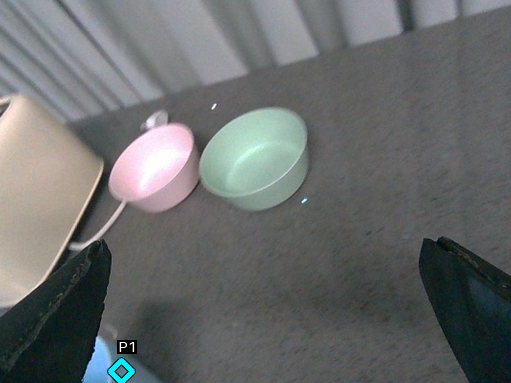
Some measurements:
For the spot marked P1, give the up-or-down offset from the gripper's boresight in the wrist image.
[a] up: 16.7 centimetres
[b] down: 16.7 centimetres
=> [b] down: 16.7 centimetres
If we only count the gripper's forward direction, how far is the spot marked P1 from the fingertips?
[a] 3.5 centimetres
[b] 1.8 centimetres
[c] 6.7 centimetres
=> [c] 6.7 centimetres
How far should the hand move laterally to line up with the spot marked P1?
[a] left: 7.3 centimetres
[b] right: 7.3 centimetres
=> [a] left: 7.3 centimetres
